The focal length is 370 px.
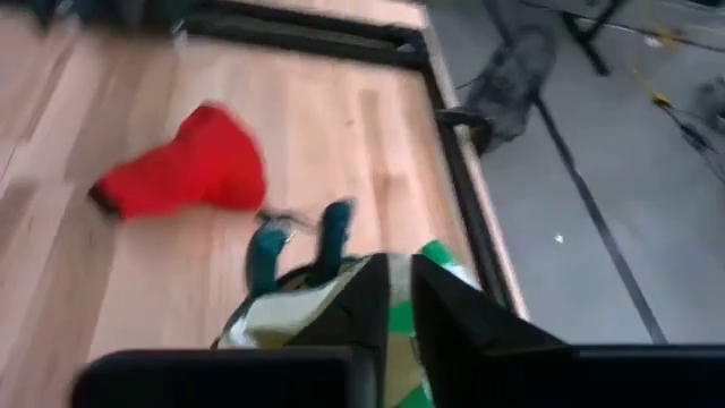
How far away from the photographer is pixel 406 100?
49.1 centimetres

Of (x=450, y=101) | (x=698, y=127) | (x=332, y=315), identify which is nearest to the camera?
(x=332, y=315)

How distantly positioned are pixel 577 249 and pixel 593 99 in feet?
4.218

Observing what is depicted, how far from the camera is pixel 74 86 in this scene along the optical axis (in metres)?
0.363

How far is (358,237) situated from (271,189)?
97 millimetres

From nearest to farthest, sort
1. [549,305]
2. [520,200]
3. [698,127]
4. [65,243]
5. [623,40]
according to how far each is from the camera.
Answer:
[65,243] → [549,305] → [520,200] → [698,127] → [623,40]

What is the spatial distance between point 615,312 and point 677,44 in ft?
10.206

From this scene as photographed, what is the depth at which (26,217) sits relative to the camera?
285 mm

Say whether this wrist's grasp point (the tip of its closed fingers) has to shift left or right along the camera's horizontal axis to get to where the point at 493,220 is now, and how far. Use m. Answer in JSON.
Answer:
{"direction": "right", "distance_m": 0.126}

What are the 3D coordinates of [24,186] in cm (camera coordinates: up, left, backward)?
(1.4, 28.3, -29.7)

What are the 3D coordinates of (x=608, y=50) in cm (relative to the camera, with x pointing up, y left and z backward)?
(119.7, -187.1, -283.9)

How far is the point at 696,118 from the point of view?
8.432ft

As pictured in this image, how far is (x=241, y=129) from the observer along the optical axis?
0.333 metres

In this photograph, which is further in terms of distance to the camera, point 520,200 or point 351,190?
point 520,200

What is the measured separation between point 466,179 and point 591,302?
1.378m

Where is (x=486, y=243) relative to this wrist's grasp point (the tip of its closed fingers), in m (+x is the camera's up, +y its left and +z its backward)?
(-0.023, -0.112, -0.274)

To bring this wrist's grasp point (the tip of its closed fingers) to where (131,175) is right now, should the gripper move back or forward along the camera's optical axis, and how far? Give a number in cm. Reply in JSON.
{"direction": "forward", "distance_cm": 15.7}

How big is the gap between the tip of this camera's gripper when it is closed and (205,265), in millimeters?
244

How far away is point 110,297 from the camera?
27.0 centimetres

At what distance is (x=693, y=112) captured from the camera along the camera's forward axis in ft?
8.573

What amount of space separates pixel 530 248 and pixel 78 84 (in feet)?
5.108

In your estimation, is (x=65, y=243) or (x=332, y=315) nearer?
(x=332, y=315)

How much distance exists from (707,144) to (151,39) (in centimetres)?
320.6

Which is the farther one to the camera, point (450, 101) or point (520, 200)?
point (520, 200)

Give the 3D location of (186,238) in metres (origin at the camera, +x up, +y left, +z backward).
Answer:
(-0.030, 0.156, -0.310)

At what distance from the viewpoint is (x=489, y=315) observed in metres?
0.068

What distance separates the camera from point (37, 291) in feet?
0.853
